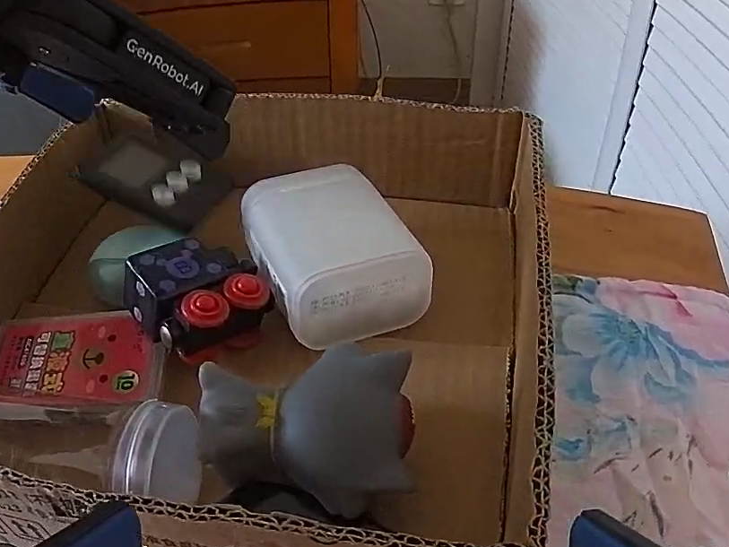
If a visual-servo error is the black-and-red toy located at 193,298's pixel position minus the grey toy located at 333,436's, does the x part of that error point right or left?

left

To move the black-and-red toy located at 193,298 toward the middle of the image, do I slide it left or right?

right

